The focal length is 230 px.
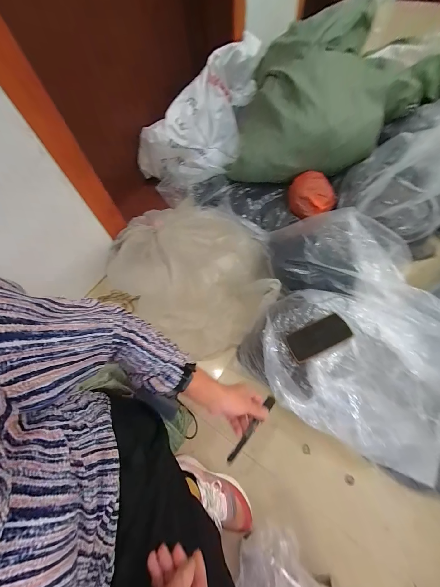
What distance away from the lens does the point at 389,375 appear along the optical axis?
54.3 cm

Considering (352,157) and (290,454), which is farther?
(352,157)

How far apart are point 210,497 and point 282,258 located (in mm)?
661

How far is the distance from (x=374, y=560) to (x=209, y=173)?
1438mm

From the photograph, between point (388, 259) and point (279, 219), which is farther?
point (279, 219)

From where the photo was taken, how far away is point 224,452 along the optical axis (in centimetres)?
67.0

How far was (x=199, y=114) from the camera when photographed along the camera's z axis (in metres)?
0.99

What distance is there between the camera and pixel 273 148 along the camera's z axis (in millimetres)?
871

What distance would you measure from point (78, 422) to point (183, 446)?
1.617 ft

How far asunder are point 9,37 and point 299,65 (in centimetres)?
86.1

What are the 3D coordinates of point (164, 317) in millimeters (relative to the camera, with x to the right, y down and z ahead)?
(-173, 74, 733)

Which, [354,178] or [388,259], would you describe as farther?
[354,178]

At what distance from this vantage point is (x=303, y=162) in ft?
2.95

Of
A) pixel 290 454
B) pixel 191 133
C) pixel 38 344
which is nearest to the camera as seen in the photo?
pixel 38 344

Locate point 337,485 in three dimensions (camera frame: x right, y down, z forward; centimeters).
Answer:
(30.7, 50.2, 61.2)

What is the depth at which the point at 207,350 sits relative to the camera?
2.577ft

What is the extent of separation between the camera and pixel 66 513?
18.1 cm

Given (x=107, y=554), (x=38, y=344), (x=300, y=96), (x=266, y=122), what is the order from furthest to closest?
(x=266, y=122) > (x=300, y=96) > (x=107, y=554) > (x=38, y=344)

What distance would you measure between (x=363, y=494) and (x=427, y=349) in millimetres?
410

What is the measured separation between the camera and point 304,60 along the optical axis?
834mm

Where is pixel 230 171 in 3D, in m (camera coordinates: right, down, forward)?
(0.046, -0.550, 1.056)

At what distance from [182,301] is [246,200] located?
21.88 inches

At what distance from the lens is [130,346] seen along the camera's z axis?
33.2 centimetres
